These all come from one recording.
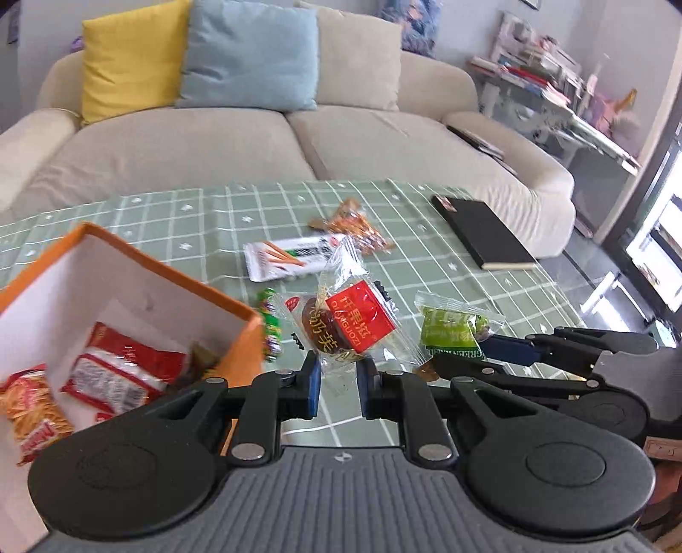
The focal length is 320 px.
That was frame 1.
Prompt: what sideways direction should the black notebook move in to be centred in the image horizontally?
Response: left

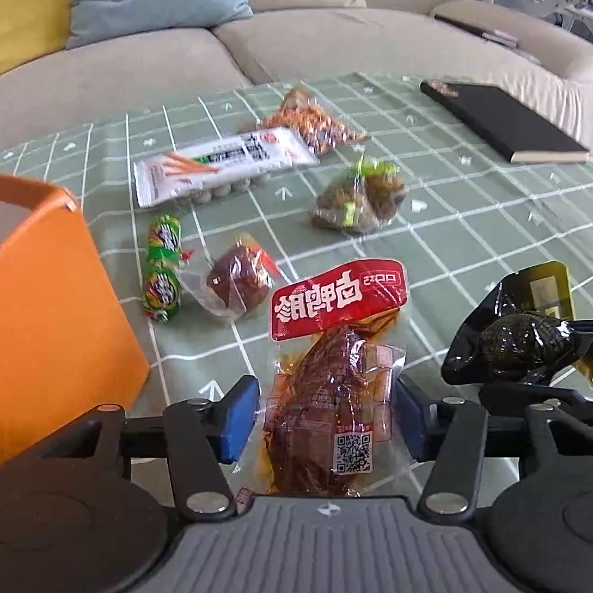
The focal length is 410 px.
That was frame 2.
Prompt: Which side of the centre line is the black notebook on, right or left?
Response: right

